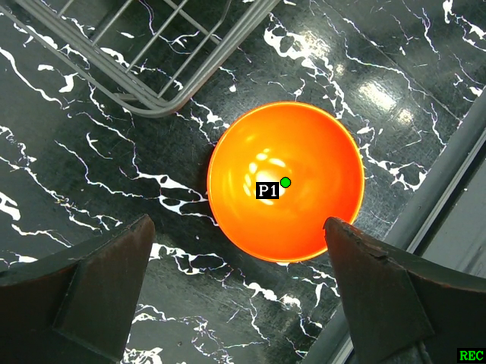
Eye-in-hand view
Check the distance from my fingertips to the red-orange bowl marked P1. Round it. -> 10cm
